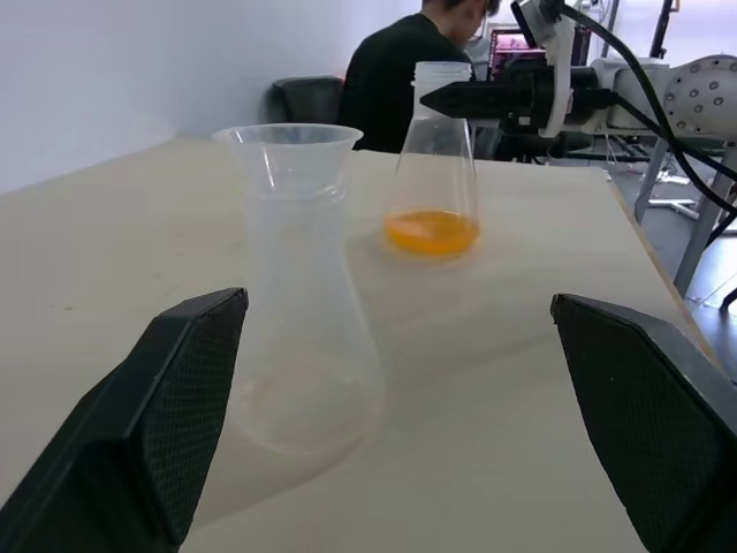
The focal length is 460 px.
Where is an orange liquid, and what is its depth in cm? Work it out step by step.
Position in the image: (431, 233)
Edge pixels: (387, 232), (478, 232)
Apparent span = 478 - 387 = 91 px
True span ≈ 8.0 cm
Depth = focal length * true span / apparent span = 460 * 8.0 / 91 = 40.4 cm
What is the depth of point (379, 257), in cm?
41.1
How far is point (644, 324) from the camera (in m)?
0.07
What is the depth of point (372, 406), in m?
0.24
